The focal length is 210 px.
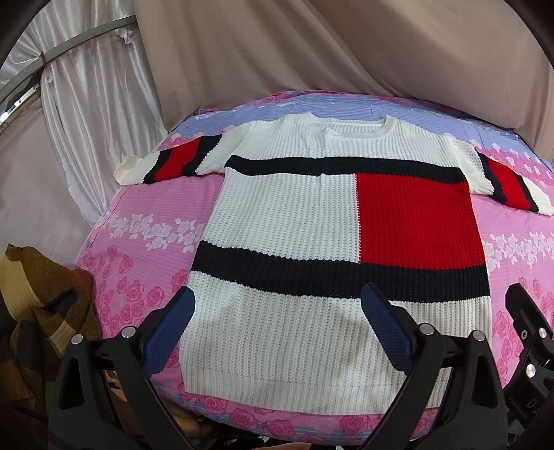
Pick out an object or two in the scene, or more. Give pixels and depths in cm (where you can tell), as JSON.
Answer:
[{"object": "pink floral sheet", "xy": [145, 222], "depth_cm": 36.4}, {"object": "brown plaid cloth", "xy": [38, 312]}, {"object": "white knit sweater", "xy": [284, 215], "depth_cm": 30.0}]

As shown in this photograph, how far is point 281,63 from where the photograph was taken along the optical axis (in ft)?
1.704

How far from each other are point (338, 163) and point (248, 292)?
0.257m

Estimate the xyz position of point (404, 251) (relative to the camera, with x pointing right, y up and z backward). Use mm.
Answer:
(165, -35, -237)

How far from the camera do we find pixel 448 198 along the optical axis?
0.266 meters

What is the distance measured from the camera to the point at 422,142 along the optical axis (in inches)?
13.86

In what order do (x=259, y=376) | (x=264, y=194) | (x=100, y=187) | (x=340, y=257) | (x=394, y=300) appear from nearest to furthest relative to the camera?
1. (x=259, y=376)
2. (x=394, y=300)
3. (x=340, y=257)
4. (x=264, y=194)
5. (x=100, y=187)

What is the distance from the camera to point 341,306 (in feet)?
0.710

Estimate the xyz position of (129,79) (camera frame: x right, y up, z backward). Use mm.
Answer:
(-432, 429, -401)

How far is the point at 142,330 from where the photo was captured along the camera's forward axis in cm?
6.8

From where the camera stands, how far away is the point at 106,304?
263mm

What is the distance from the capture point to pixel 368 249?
0.820 feet

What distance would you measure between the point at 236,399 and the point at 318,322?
0.420ft

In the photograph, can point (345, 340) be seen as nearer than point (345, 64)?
Yes

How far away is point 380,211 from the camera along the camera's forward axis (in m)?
0.278

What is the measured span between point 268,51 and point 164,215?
1.793 ft

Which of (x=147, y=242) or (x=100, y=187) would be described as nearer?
(x=147, y=242)

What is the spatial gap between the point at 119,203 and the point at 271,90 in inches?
22.74
